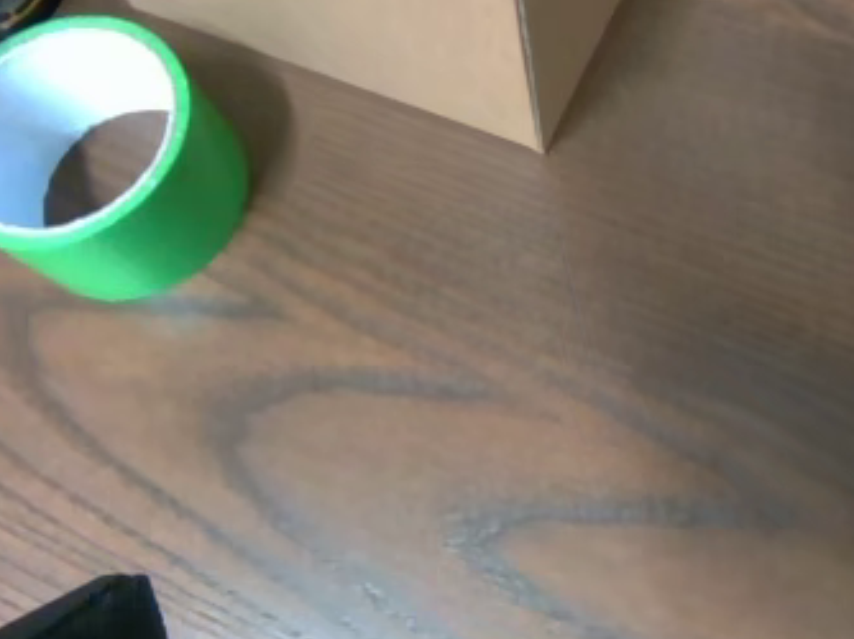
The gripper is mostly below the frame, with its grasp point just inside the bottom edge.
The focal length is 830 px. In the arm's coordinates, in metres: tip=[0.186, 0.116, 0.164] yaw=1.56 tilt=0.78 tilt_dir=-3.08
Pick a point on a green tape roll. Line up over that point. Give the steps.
Green tape roll: at (85, 70)
Going straight down, the gripper lands at: (591, 632)
Gap right in the picture: about -0.183 m
Gap up in the picture: about 0.192 m
Picture right, in the arm's axes = (cos(yaw), sin(yaw)) = (cos(1.56), sin(1.56)) = (0.011, 1.000)
Picture up, in the arm's axes = (-sin(yaw), cos(yaw)) = (-1.000, 0.011)
Move = gap right * picture right + gap up * picture up = -0.183 * (0.011, 1.000) + 0.192 * (-1.000, 0.011) = (-0.194, -0.181) m
New position = tip + move = (0.186, 0.116) + (-0.194, -0.181) = (-0.008, -0.065) m
Length of the move = sqrt((-0.194)^2 + (-0.181)^2) = 0.265 m
Lined up before the move (within 0.02 m)? 0.265 >= 0.02, so no
